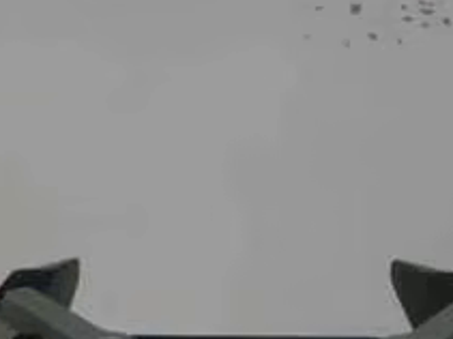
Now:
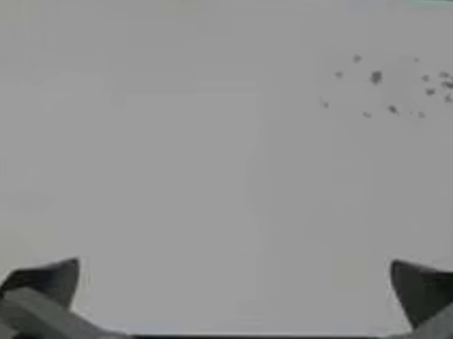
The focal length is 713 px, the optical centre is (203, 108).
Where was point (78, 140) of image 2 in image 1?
[68, 86]
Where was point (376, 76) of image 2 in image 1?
[356, 7]
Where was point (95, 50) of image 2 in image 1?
[78, 0]
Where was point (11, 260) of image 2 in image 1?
[12, 200]
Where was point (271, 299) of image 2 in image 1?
[266, 220]
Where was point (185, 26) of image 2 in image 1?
out of view
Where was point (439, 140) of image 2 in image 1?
[420, 65]
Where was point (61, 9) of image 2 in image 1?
out of view
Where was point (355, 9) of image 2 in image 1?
out of view
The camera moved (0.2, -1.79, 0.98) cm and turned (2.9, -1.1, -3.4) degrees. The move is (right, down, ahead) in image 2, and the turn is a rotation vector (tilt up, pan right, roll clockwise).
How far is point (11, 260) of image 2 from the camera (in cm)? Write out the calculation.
Same point in image 1: (12, 200)
Lens distortion: small
Corrected for the turn = (12, 200) rotated by (-2.9, 1.1, 3.4) degrees = (19, 225)
Disparity in y = 225 - 260 = -35 px
Pixels from centre = 225 - 108 = 117 px
Depth = (focal length * move down - pixels from centre * move ahead) / disparity = (713 * (-1.79) - 117 * 0.98) / (-35) = (-1276.27 - 114.66) / (-35) = -1390.93 / (-35) = 39.7 cm
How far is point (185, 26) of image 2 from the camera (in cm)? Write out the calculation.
Same point in image 1: out of view, so can't triangulate
Estimated depth ≈ 61.4 cm
